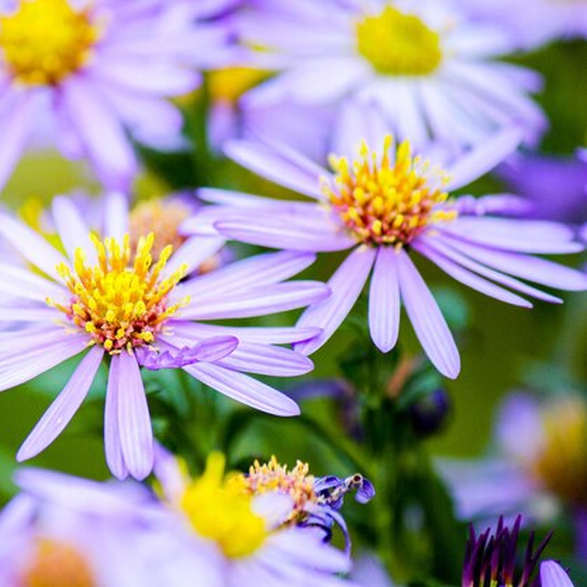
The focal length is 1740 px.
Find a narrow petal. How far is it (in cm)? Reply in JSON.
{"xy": [258, 301], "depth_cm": 12.0}
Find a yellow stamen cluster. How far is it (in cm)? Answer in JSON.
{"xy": [387, 194], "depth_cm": 12.8}
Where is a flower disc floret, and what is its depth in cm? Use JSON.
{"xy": [120, 293], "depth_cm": 12.5}
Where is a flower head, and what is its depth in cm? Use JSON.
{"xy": [114, 324], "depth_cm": 12.3}
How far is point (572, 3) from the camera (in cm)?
17.4
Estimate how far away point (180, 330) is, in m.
0.124
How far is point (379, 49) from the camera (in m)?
0.153
